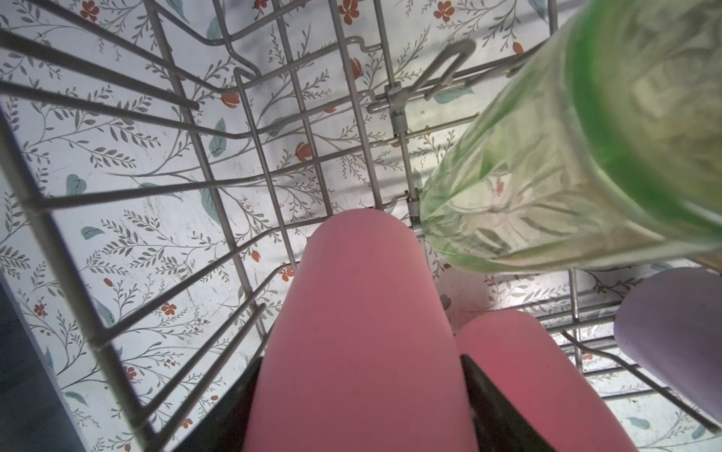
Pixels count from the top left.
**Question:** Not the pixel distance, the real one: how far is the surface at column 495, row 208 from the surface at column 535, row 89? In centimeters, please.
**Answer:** Estimated: 3.8 cm.

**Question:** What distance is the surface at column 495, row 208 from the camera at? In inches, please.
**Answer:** About 3.6 in from the camera.

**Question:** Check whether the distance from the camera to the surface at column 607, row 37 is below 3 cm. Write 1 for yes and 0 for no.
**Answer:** 0

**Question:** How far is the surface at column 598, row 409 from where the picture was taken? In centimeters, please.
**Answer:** I'd say 12.8 cm.

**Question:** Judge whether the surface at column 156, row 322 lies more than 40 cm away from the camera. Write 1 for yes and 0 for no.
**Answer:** 0

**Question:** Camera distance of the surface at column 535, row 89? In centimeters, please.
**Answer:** Around 6.5 cm.

